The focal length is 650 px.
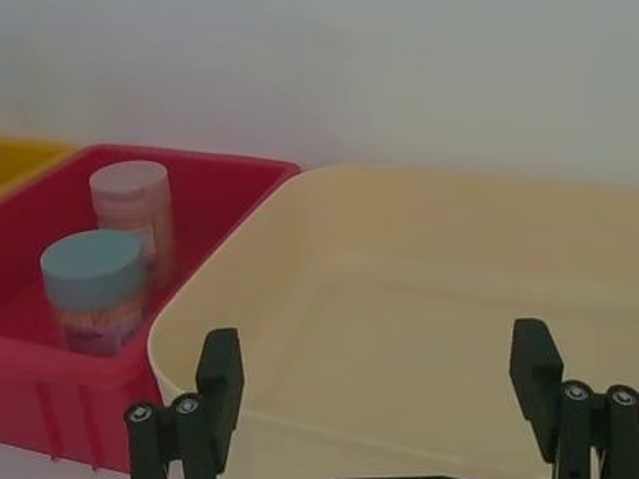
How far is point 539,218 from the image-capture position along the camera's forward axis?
42.2cm

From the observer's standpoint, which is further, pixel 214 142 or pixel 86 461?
pixel 214 142

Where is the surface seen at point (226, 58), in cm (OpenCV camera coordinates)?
(-6.7, -13.1, 46.4)

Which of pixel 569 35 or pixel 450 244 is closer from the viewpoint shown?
pixel 569 35

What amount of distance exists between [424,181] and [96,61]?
0.269m

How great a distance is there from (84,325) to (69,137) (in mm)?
248

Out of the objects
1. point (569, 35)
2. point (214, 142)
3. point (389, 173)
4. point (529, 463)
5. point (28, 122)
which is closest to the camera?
point (529, 463)

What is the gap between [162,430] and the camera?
0.148 meters

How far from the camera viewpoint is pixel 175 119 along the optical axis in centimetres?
50.1

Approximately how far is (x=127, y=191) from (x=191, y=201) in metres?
0.094

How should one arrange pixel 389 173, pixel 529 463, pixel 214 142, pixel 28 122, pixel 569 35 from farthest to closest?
pixel 28 122 → pixel 214 142 → pixel 389 173 → pixel 569 35 → pixel 529 463

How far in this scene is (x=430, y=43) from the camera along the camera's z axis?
413 millimetres

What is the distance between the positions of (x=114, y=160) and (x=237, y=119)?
106 mm

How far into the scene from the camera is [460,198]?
1.428ft

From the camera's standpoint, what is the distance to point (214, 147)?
0.500m

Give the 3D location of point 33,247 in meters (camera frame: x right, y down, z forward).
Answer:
(-0.198, 0.005, 0.458)

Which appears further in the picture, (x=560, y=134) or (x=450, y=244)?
(x=450, y=244)

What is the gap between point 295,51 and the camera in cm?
44.5

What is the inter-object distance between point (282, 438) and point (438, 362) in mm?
191

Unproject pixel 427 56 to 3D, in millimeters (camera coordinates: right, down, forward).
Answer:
(71, -121, 418)

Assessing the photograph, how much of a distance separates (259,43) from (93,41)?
13.7 centimetres

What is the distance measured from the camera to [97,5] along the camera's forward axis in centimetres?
47.7

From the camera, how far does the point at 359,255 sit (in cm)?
47.4
